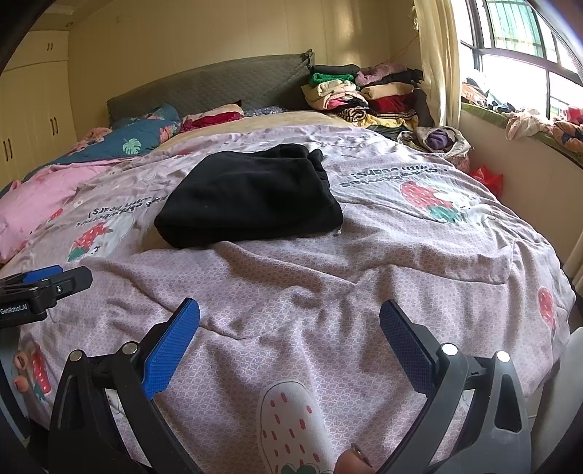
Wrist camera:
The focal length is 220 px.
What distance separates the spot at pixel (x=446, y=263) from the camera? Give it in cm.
About 16.3cm
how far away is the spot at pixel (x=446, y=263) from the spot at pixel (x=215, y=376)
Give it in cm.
About 20.3cm
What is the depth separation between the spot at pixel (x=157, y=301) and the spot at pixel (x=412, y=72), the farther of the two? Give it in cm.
About 115.2cm
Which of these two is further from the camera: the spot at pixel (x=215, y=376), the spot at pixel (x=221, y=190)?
The spot at pixel (x=221, y=190)
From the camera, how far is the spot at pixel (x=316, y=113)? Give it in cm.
About 138.2cm
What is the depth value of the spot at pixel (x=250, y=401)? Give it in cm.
About 10.1cm
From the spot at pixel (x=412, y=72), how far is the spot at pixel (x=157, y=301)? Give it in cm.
About 224.6cm
